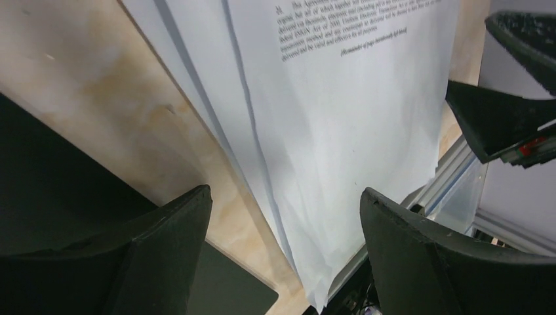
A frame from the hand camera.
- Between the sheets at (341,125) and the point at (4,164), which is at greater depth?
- the sheets at (341,125)
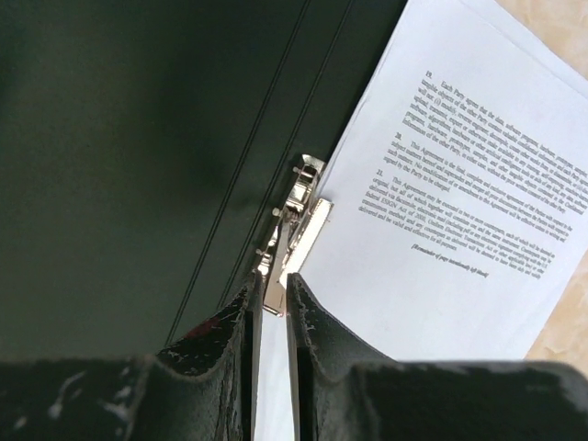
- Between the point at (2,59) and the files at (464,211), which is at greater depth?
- the files at (464,211)
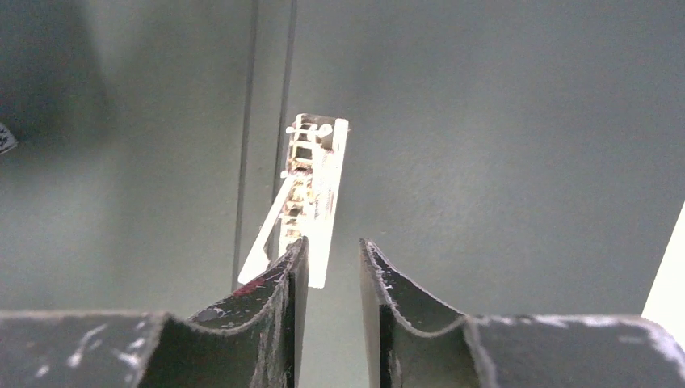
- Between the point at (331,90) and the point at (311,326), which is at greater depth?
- the point at (311,326)
